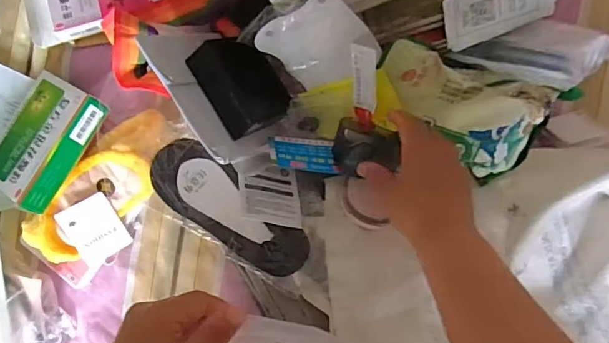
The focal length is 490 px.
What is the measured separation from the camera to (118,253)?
58.9 cm

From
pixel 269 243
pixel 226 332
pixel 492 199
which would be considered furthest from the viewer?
pixel 492 199

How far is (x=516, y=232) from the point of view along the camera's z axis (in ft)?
1.717

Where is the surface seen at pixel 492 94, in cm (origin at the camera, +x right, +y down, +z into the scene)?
(17.5, -7.2, 52.8)

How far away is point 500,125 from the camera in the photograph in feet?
1.702

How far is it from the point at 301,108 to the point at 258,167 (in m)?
0.091

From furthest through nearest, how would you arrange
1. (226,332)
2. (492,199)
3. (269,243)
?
(492,199) > (269,243) > (226,332)

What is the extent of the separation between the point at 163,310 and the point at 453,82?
372 mm

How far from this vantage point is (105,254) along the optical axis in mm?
583

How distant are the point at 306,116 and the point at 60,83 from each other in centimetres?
29.4

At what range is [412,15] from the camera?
52.1 centimetres

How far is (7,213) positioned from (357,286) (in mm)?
454

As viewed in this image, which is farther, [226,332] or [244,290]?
[244,290]

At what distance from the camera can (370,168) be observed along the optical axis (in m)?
0.486

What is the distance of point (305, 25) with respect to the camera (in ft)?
1.544

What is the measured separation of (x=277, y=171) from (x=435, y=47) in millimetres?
197

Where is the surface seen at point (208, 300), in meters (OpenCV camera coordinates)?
(-0.073, 0.099, 0.357)

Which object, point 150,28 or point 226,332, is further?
point 150,28

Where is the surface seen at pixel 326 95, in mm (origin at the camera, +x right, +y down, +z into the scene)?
(20, -79, 542)

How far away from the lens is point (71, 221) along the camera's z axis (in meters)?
0.543

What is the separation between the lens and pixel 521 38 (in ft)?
1.844

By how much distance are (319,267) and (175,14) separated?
1.116 feet

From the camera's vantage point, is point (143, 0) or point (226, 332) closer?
point (226, 332)
